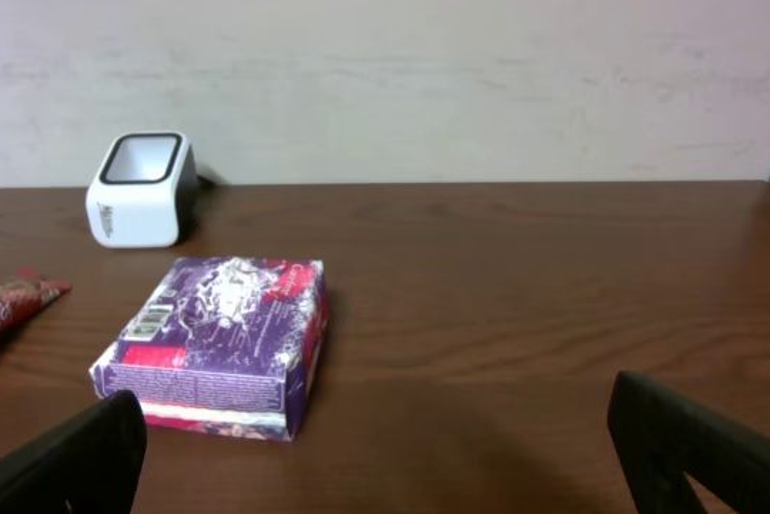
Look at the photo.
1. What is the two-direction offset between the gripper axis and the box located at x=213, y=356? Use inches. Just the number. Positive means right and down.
-3.4, 3.5
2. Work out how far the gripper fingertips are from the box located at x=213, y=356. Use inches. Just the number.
7.4
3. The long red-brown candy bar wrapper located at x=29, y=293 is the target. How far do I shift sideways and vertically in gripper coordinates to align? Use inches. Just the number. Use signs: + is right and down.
-10.8, 4.4
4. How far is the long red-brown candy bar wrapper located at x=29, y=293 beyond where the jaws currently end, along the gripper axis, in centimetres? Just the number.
25.2
